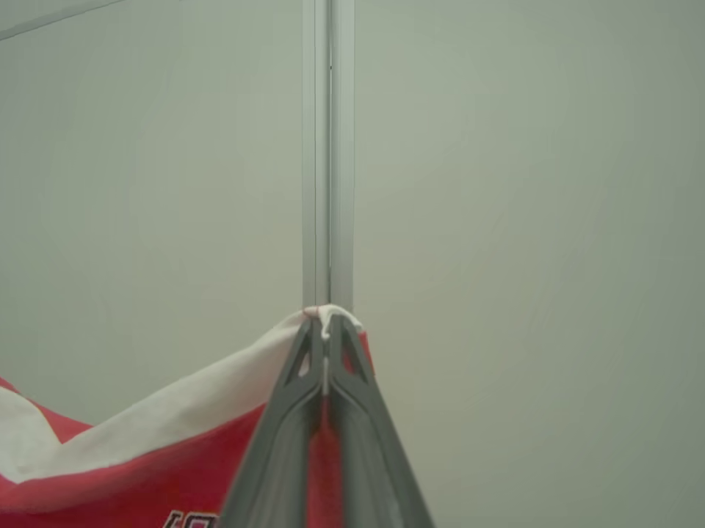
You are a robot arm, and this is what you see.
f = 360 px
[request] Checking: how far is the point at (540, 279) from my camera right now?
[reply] 16.8 inches.
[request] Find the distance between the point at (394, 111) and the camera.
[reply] 18.7 inches.
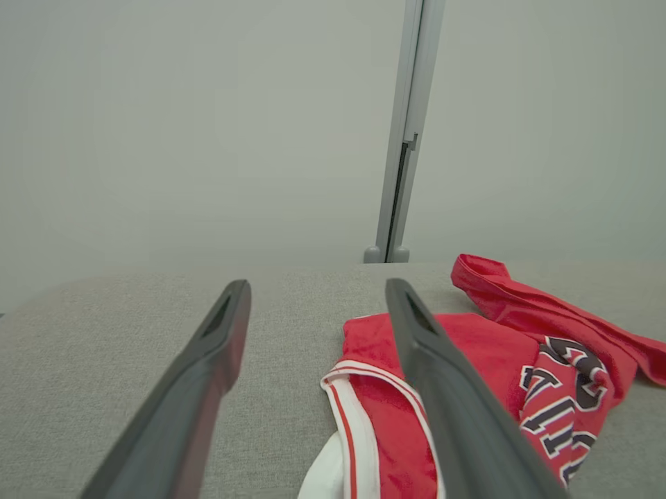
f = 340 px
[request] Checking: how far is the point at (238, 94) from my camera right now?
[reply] 25.6 inches.
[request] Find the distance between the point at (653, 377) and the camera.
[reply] 11.3 inches.
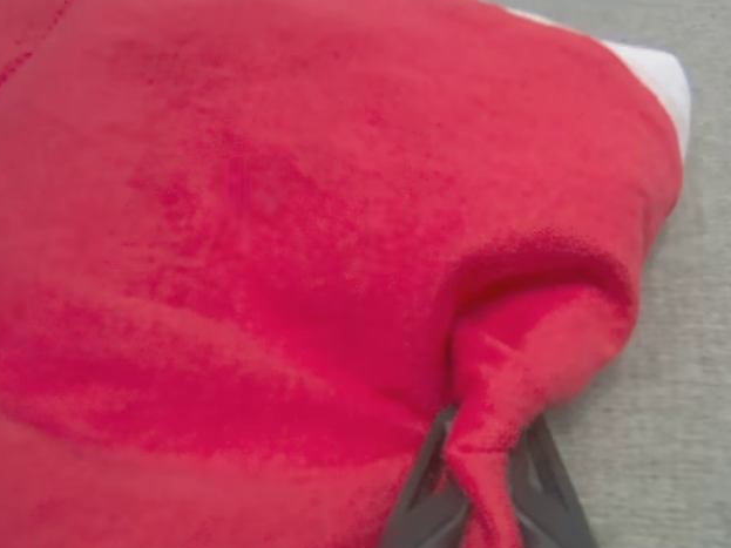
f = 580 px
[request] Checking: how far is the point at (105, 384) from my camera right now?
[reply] 4.0 inches.
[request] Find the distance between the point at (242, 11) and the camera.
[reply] 4.9 inches.
